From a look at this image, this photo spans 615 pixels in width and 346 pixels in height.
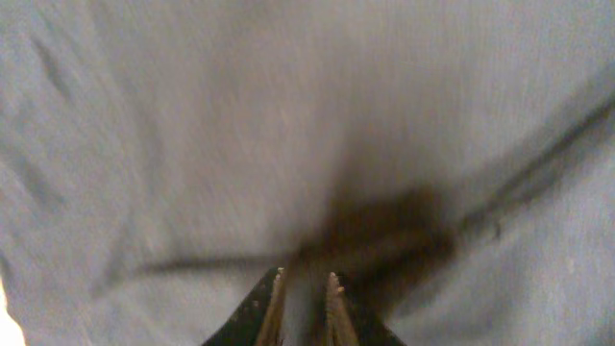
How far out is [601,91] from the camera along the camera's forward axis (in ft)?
0.365

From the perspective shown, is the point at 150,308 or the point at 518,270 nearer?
the point at 518,270

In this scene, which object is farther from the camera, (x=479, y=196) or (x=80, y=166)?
(x=80, y=166)

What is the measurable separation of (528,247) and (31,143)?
26.3 centimetres

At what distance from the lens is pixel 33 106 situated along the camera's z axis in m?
0.181

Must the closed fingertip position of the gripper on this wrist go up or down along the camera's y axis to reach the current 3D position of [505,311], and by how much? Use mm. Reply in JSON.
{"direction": "down", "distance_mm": 21}

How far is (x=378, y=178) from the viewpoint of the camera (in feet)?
0.442

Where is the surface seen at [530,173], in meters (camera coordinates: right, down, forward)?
(0.085, 0.000, 0.119)

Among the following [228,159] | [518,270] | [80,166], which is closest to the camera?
[518,270]

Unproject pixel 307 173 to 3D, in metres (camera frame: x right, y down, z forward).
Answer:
(-0.001, 0.000, 0.142)

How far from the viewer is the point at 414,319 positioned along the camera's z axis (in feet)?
0.437

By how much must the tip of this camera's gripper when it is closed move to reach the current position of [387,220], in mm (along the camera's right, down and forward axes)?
(35, -14, 40)

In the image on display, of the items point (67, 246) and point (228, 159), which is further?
point (67, 246)

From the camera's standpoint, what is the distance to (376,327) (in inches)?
2.39

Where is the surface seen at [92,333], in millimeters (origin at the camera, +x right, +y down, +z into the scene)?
(-128, 94, 183)

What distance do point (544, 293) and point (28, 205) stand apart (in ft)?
0.892

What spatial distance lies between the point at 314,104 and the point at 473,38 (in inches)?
2.68

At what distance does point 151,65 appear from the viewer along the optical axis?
159 mm

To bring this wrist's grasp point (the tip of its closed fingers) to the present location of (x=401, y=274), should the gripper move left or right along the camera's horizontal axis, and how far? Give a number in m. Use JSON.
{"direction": "right", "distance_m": 0.041}

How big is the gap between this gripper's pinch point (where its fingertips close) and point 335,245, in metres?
0.048

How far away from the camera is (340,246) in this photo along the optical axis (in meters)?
0.141

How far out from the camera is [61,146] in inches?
7.01

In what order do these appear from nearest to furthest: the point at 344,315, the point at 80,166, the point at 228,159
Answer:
the point at 344,315 → the point at 228,159 → the point at 80,166

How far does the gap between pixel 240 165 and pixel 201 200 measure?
0.093 feet

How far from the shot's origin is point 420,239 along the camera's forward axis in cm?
13.2

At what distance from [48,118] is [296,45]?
153 millimetres

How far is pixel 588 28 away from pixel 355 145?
0.306 ft
